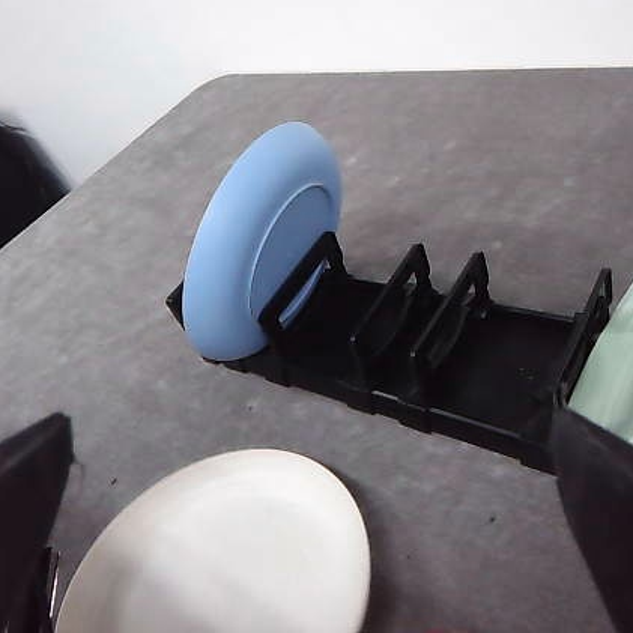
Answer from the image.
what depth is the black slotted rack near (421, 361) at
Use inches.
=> Approx. 17.7 inches
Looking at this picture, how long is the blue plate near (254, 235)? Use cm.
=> Approx. 18.5 centimetres
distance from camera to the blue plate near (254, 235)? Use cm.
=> Approx. 46.8 centimetres
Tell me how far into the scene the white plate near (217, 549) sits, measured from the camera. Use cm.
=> Approx. 46.7 centimetres
